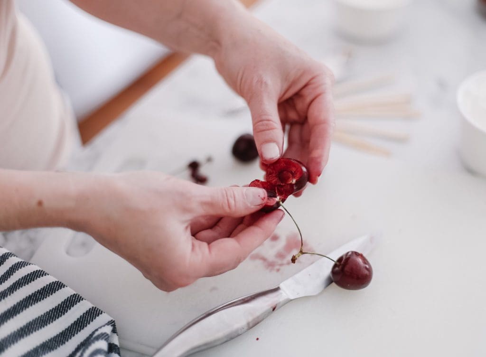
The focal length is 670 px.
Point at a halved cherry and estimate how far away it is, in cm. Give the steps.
Position in the image: (287, 173)
Opposite edges: (266, 169), (308, 178)
Apparent size = √((308 - 266)² + (178 - 169)²) = 43 px
True size ≈ 2.5 cm
Distance = focal length × true size / apparent size = 670 × 2.5 / 43 = 39.0 cm
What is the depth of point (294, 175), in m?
0.39
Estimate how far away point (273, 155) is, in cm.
37.7
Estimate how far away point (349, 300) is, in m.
0.38
